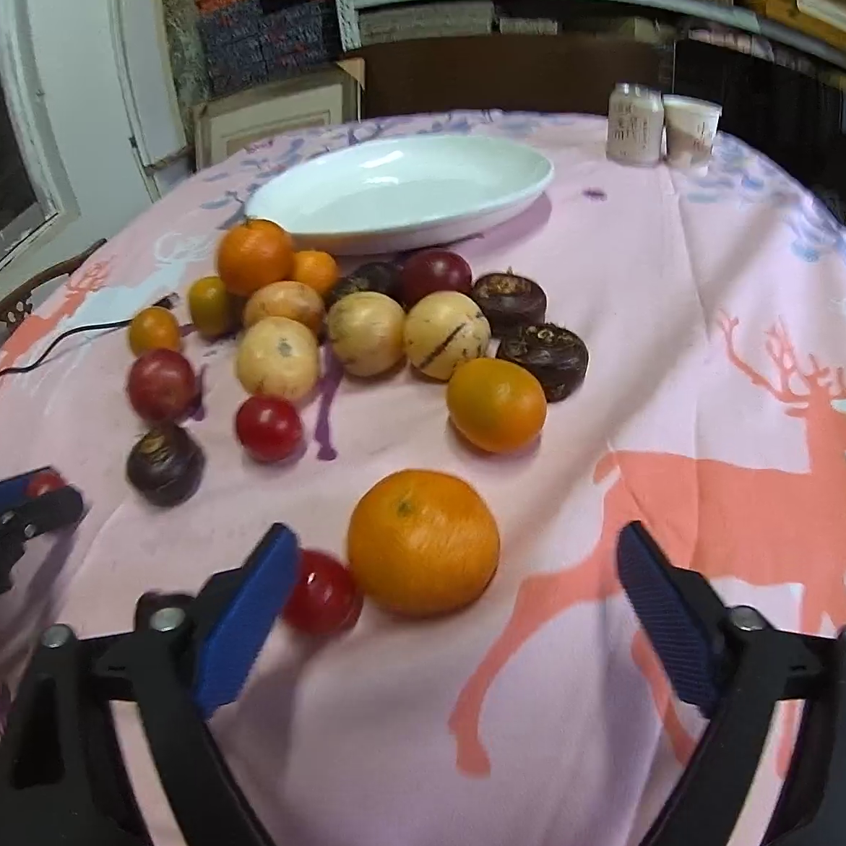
With pixel x increasing to the right, is the can seen at x=633, y=124's x-coordinate minus the image centre's x positive or negative? Answer: Positive
Which side border of the image, right or left, has less space between it and the cup seen at x=691, y=128? Answer: Right
If the large orange seen at x=424, y=541 stays put and the cup seen at x=691, y=128 is nudged so they separate, which way is the cup seen at x=691, y=128 nudged, left or right, as the camera sees it? Answer: Right
Say the can seen at x=633, y=124 is blown rightward. Does it drift toward the middle or the edge of the image? Answer: The edge
